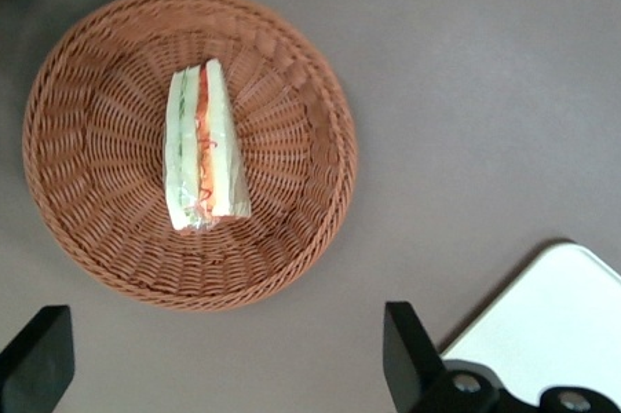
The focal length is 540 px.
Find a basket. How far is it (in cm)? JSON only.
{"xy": [88, 196], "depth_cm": 51.4}
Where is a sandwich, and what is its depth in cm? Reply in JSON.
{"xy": [203, 147], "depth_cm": 43.0}
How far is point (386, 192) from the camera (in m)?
0.53
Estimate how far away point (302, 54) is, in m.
0.45
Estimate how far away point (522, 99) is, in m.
0.51
